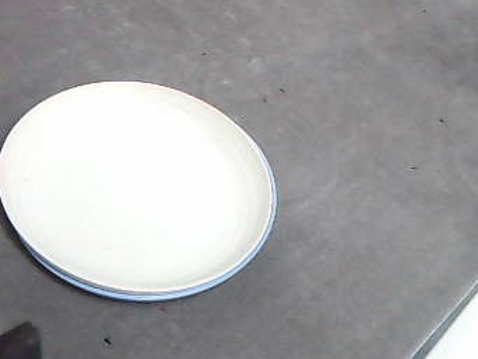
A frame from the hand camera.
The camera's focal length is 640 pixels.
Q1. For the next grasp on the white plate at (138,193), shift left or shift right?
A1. It's left for the white plate at (138,193).

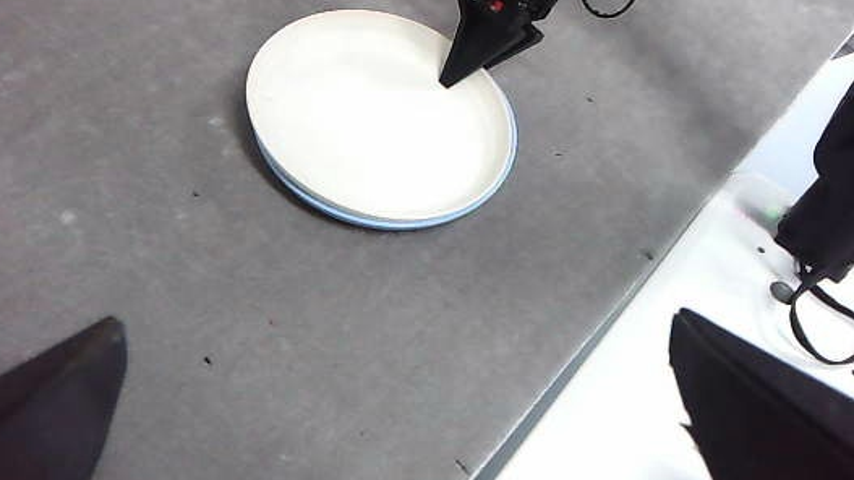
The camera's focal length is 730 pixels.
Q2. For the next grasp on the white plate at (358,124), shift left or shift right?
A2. It's left for the white plate at (358,124).

